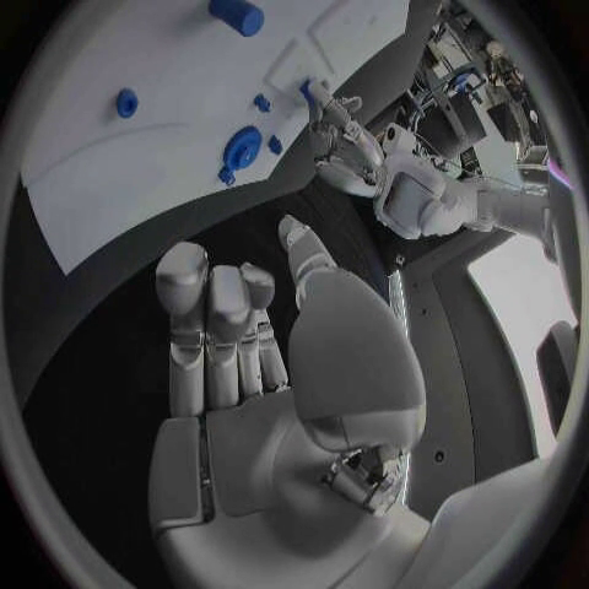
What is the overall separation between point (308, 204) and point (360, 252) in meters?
0.92

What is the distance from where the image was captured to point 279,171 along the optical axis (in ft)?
1.28

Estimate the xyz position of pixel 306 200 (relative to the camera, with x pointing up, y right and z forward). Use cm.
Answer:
(67.3, 14.9, 138.3)

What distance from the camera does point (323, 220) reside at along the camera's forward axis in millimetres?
1505

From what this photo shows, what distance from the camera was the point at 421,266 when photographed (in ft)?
6.68

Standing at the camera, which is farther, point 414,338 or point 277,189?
point 414,338

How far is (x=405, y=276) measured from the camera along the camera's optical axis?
219.6cm

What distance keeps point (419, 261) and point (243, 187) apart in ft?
9.19

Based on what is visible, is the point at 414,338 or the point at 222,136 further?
the point at 414,338

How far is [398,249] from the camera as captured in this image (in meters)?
2.26

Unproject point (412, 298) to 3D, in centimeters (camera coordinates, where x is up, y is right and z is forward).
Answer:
(-4.4, 167.7, 188.5)

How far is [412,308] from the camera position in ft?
5.93

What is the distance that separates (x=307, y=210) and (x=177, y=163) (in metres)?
1.33

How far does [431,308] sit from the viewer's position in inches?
62.35

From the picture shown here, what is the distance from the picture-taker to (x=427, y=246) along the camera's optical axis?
2066 mm

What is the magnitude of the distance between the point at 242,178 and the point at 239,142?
0.11m

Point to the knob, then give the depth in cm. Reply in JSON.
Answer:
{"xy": [242, 147], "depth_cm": 18.1}

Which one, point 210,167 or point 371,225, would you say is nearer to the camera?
point 210,167
